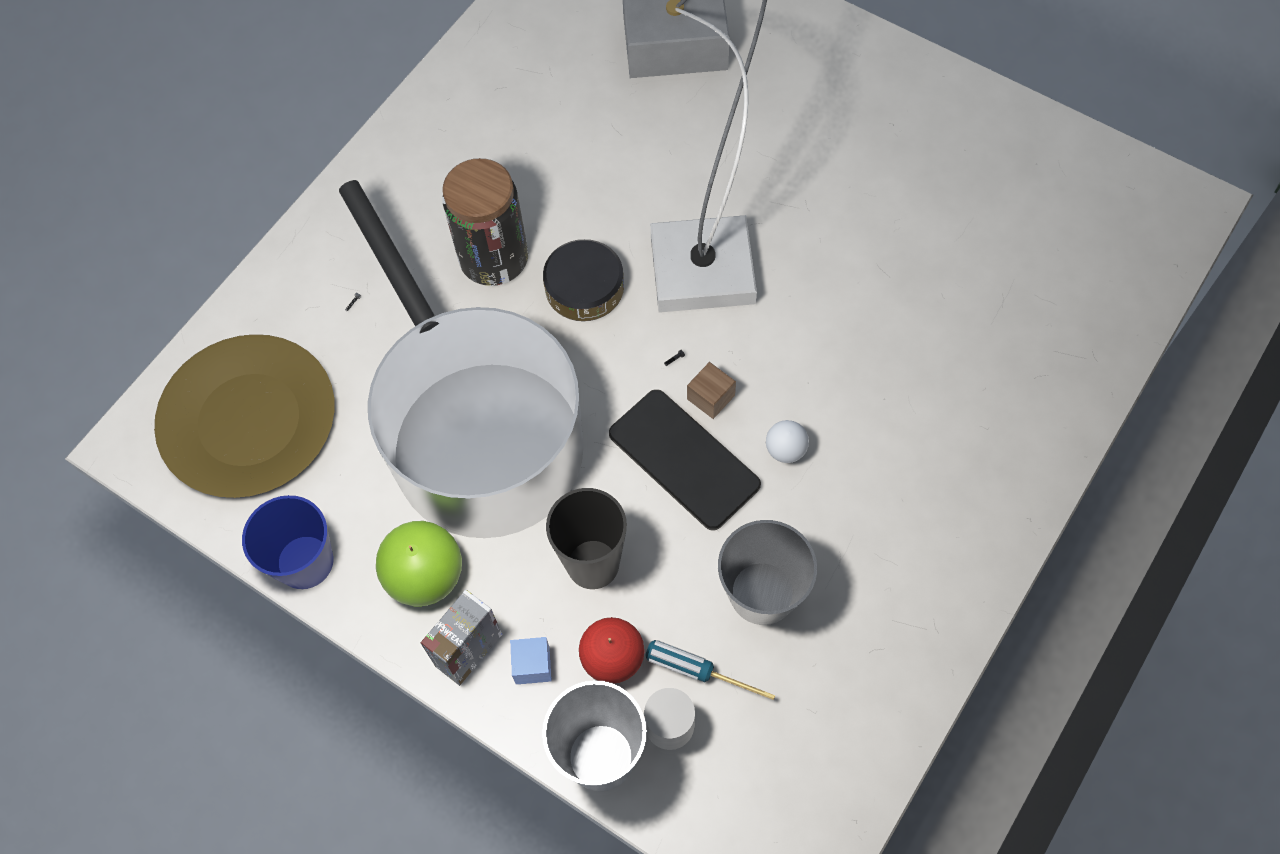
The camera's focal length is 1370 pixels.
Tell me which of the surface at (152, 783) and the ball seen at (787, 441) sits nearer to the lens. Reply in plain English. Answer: The nearer to the camera, of the surface at (152, 783) and the ball seen at (787, 441), is the ball seen at (787, 441).
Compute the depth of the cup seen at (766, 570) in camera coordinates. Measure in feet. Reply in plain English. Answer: In camera coordinates, the cup seen at (766, 570) has a depth of 4.4 feet.
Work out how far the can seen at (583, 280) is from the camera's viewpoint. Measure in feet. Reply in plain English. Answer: Measured from the camera, the can seen at (583, 280) is 4.7 feet away.
